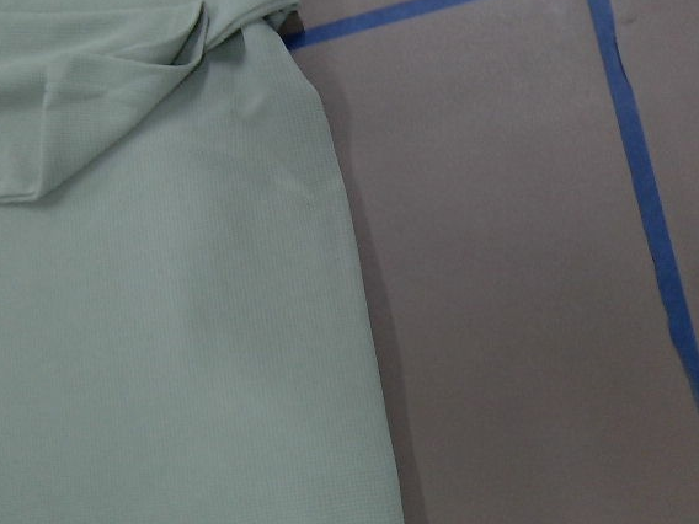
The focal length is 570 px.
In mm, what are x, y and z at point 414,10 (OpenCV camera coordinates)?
(34, -133, 296)

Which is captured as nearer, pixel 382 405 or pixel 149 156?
pixel 382 405

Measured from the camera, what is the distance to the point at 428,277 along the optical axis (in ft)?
0.915

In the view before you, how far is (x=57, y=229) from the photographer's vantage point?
331 mm

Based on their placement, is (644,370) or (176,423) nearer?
(644,370)

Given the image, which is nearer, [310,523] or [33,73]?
[310,523]

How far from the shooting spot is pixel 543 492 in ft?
0.837

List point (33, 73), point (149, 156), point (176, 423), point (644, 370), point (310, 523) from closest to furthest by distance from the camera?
1. point (644, 370)
2. point (310, 523)
3. point (176, 423)
4. point (149, 156)
5. point (33, 73)

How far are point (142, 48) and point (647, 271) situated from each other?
0.292 metres

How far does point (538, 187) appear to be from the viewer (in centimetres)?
27.0

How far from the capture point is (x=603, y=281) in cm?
25.9

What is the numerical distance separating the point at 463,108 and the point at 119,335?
0.715 feet

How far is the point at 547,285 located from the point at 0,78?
345 millimetres

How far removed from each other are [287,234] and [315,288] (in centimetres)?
3.2

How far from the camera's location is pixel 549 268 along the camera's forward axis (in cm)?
26.5

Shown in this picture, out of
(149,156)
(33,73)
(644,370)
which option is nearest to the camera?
(644,370)

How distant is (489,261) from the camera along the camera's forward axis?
0.894 ft

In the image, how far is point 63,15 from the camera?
0.349 m

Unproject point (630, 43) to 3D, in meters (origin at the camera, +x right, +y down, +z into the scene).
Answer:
(0.135, -0.105, 0.267)

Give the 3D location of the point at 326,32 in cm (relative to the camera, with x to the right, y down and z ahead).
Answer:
(-1.2, -12.5, 30.7)

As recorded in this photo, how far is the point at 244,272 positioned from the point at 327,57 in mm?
124

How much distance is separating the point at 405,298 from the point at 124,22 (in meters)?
0.232

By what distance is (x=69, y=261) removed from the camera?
32.6 cm
